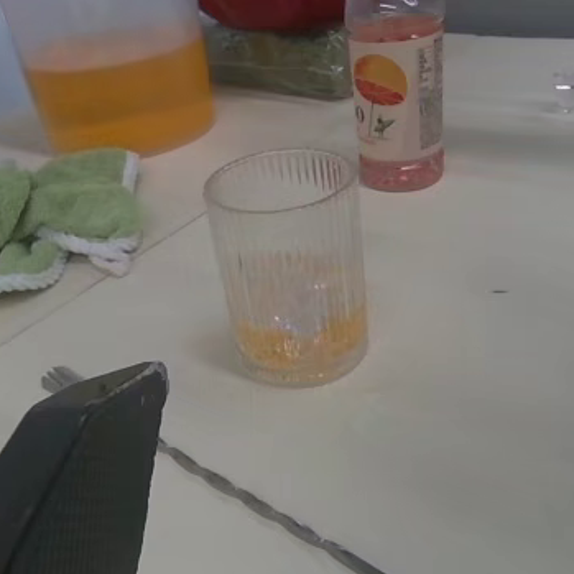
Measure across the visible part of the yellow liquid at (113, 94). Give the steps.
Real size ≈ 14.9 cm
Edges: (37, 103), (210, 84)
Size in pixels = √((210 − 37)² + (103 − 84)²) = 174 px
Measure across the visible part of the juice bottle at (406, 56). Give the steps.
Real size ≈ 5.9 cm
Edges: (351, 56), (441, 56)
Size in pixels = 441 − 351 = 90 px
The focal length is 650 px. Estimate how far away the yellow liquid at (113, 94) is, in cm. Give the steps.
Distance from the camera = focal length × real size ÷ size in pixels = 650 × 14.9 ÷ 174 = 55.7 cm
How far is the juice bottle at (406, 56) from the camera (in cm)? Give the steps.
Distance from the camera = focal length × real size ÷ size in pixels = 650 × 5.9 ÷ 90 = 42.6 cm
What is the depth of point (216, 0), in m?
0.615
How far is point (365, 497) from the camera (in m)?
0.253
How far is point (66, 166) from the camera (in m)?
0.491
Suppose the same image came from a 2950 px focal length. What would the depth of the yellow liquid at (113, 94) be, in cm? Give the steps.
Distance from the camera = focal length × real size ÷ size in pixels = 2950 × 14.9 ÷ 174 = 252.6 cm
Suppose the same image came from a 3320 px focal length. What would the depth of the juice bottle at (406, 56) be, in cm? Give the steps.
Distance from the camera = focal length × real size ÷ size in pixels = 3320 × 5.9 ÷ 90 = 217.6 cm
